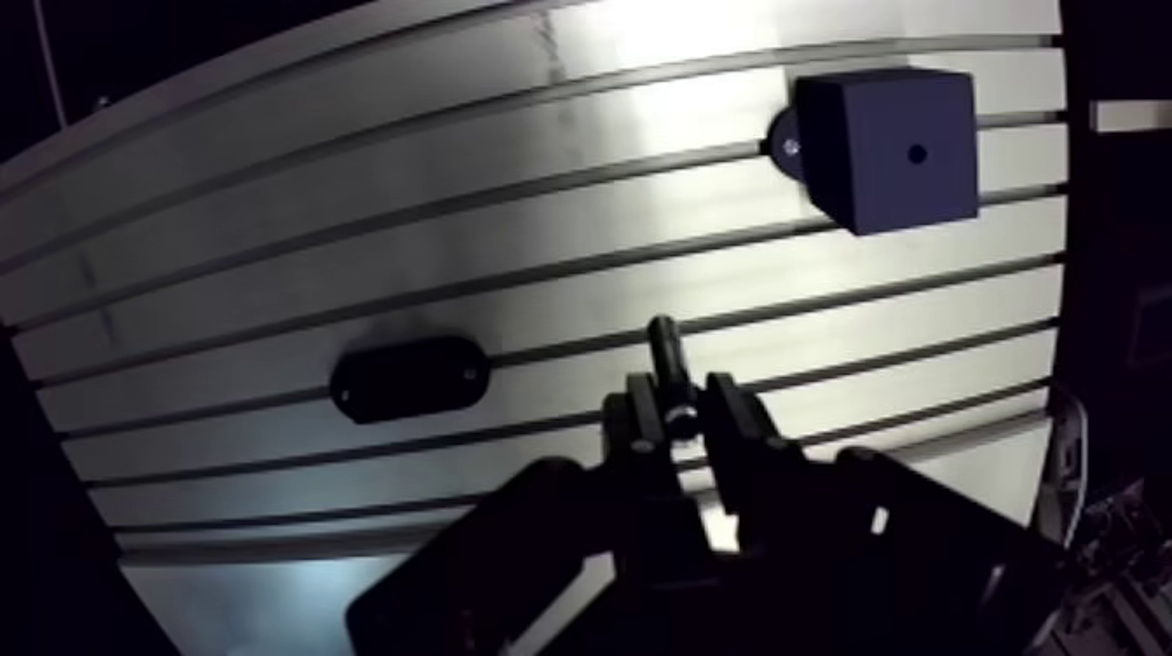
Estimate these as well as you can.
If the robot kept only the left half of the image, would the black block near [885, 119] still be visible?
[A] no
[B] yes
[A]
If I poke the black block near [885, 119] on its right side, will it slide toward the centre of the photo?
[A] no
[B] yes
[B]
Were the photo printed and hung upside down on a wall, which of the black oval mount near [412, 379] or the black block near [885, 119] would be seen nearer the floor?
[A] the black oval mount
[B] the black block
[B]
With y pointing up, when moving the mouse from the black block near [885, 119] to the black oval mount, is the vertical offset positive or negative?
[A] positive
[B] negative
[B]
